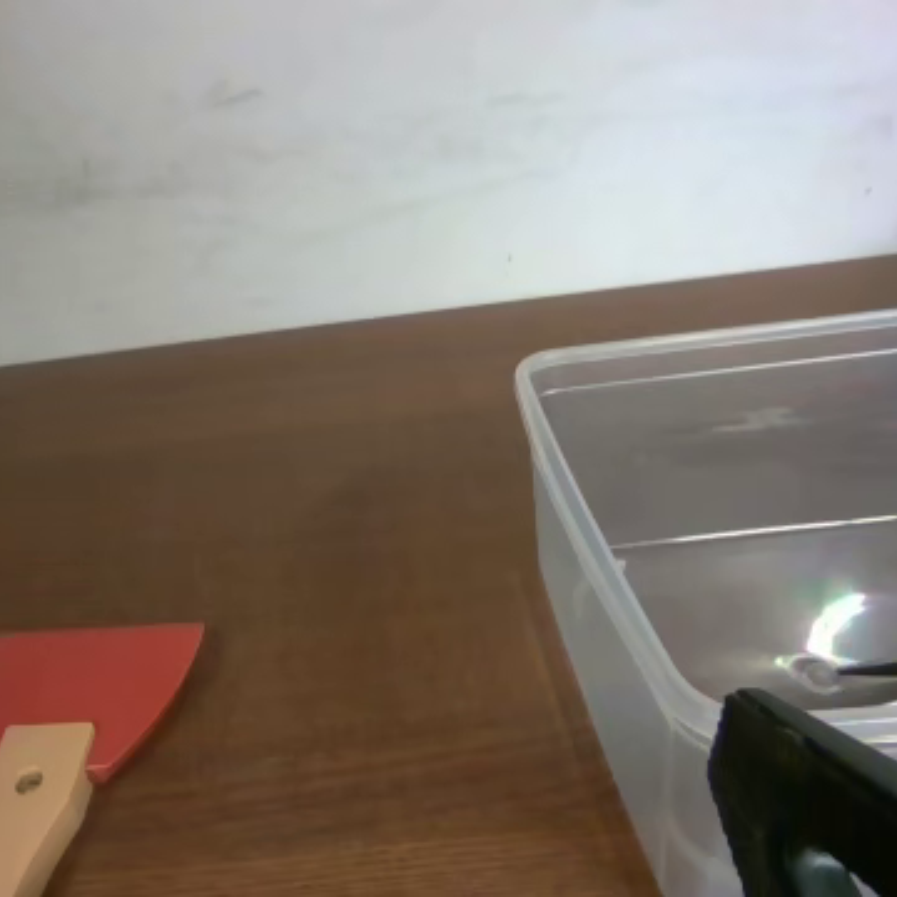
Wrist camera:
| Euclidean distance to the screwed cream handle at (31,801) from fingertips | 0.218 meters |
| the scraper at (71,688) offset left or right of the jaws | 0.103 meters to the left |
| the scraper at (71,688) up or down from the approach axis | down |
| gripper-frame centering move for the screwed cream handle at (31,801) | 0.102 meters to the left; 0.152 meters down |
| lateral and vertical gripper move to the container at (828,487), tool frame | 0.215 meters to the right; 0.097 meters down |
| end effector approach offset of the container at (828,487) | 0.239 meters |
